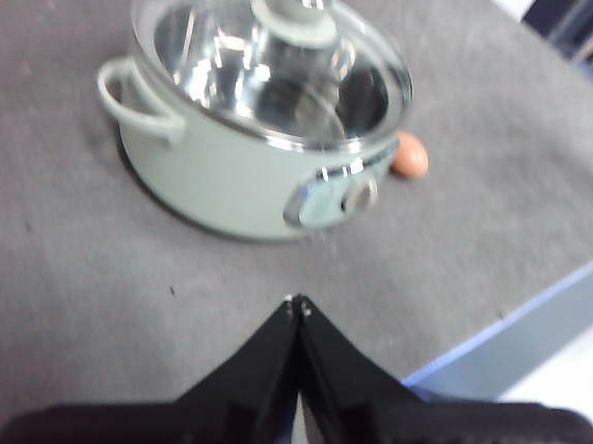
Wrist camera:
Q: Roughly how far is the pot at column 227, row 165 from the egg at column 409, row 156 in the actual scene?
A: 280 millimetres
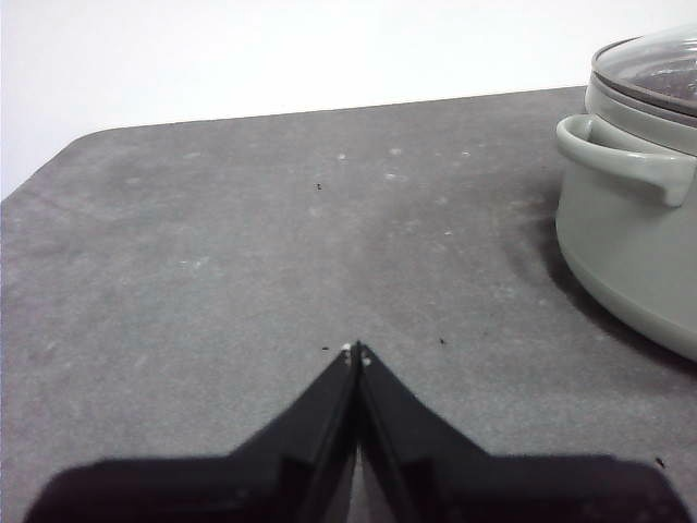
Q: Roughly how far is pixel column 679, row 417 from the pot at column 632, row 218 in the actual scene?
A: 104 millimetres
